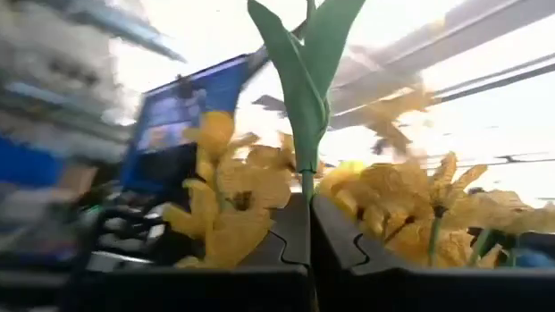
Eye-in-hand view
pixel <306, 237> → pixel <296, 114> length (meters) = 0.060
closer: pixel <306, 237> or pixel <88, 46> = pixel <306, 237>
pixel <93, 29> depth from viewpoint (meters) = 2.591
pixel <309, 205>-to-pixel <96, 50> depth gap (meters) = 2.526
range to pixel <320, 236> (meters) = 0.083
